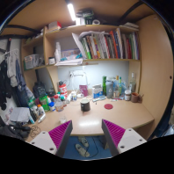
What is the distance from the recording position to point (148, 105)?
0.581 meters

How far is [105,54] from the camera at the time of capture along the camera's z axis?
0.712 meters

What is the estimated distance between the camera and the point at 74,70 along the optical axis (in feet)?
3.583

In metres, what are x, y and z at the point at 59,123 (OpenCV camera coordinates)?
(-0.239, 0.310, 0.576)

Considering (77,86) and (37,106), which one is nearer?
(37,106)

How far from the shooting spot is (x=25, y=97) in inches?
26.50

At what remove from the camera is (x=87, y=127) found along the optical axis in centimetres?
52.7

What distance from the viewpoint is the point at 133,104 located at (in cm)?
75.0

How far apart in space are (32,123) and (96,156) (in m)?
1.004

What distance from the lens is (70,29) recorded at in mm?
595

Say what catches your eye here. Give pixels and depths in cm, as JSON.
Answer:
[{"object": "worktop", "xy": [86, 119], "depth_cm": 62.5}, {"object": "tall green bottle", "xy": [104, 85], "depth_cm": 94.5}, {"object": "bookshelf", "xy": [102, 47], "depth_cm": 69.0}, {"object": "small dark cup", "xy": [85, 105], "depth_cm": 70.6}]

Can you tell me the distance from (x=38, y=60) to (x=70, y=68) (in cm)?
48.7

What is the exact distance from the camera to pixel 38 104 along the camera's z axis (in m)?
0.719

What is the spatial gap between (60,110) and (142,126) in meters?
0.957

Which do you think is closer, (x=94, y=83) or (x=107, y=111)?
(x=107, y=111)

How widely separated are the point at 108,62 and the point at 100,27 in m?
0.550

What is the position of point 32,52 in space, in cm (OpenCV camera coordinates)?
(-82.9, -54.2, 84.2)

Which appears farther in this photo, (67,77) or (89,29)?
(67,77)
